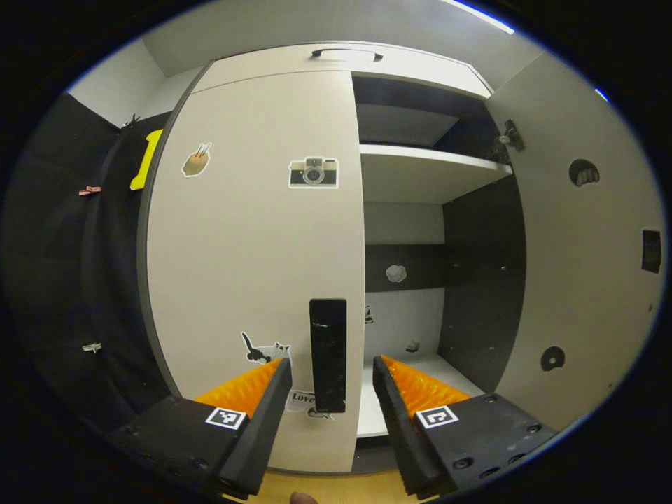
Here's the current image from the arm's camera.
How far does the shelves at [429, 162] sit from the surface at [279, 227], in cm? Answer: 22.4 cm.
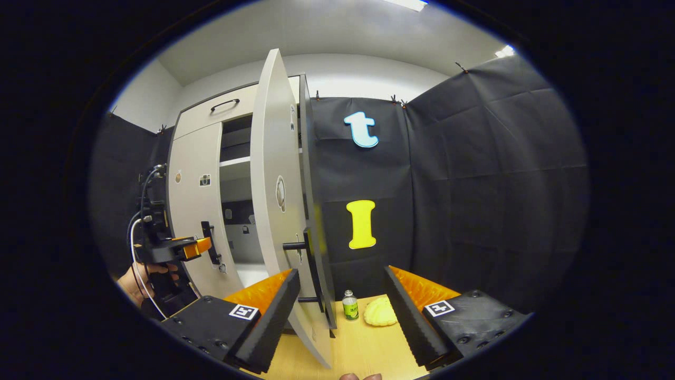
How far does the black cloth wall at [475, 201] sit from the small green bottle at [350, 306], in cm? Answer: 78.8 cm.
